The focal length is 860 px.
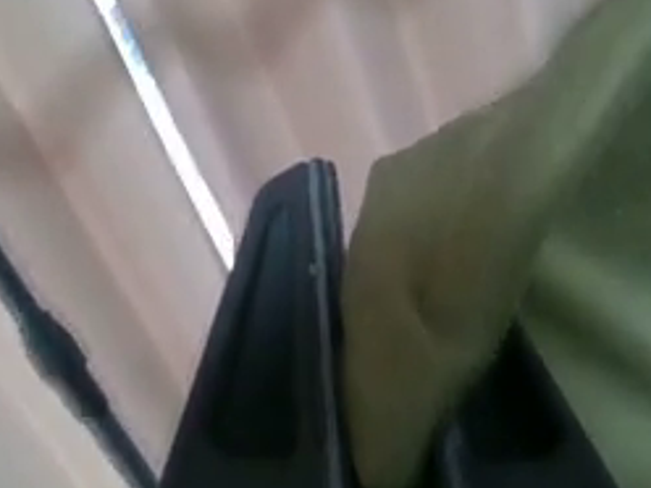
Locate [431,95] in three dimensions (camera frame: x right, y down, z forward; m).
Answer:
(0.104, -0.153, 0.885)

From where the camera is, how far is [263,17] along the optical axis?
30.56 inches

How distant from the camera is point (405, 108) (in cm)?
88.1

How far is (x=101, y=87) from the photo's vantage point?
30.38 inches

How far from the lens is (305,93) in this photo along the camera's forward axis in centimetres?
82.8

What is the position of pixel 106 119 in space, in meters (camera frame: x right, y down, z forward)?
(-0.208, -0.117, 0.787)

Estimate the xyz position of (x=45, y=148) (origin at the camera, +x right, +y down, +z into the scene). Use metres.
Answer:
(-0.262, -0.089, 0.776)

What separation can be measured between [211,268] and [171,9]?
0.284m

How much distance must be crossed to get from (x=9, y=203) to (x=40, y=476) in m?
0.380

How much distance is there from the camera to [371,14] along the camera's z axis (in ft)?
2.660

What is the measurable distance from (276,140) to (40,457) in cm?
47.4

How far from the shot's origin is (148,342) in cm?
91.2

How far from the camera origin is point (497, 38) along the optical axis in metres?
0.869

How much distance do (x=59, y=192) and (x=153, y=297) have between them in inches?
6.23

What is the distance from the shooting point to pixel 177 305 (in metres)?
0.909

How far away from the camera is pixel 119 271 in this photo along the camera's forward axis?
2.830 ft
